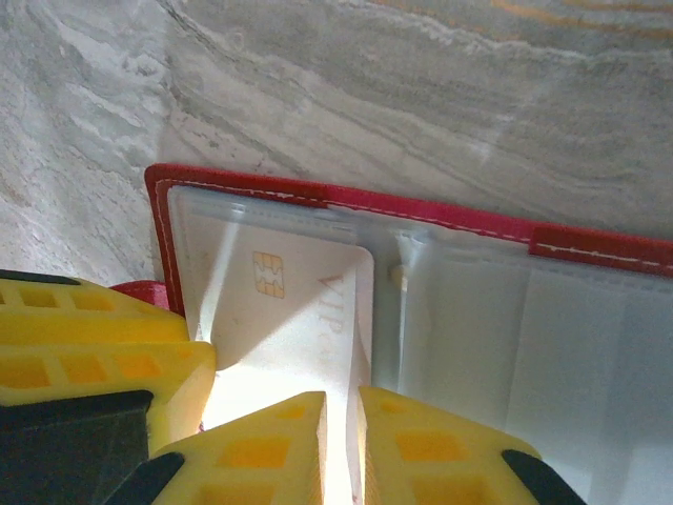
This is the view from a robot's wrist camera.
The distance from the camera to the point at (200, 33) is 9.4 cm.
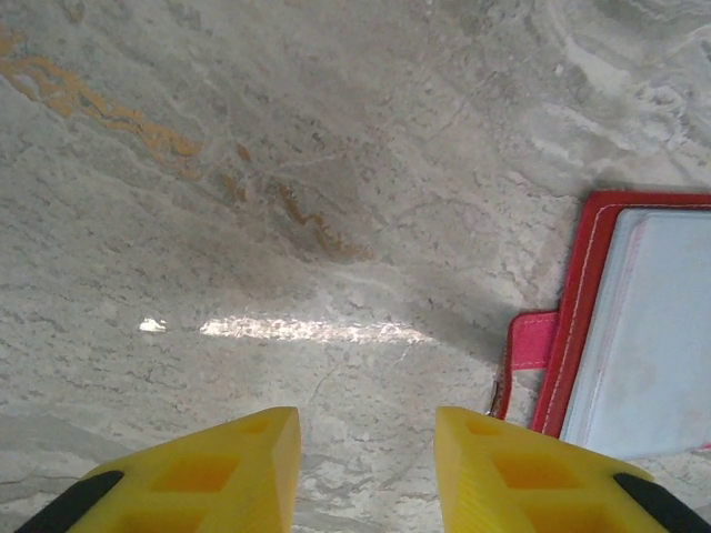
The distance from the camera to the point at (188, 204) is 11.4 cm.
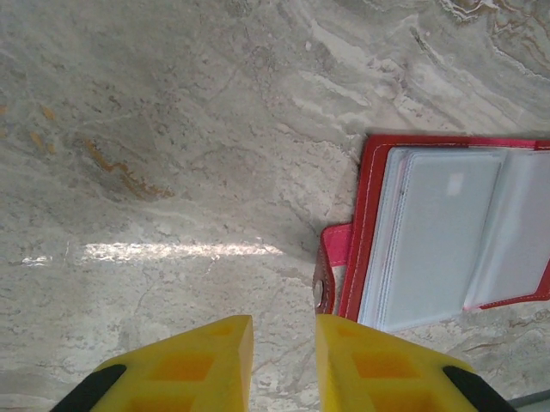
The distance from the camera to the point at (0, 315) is 11.8 cm.
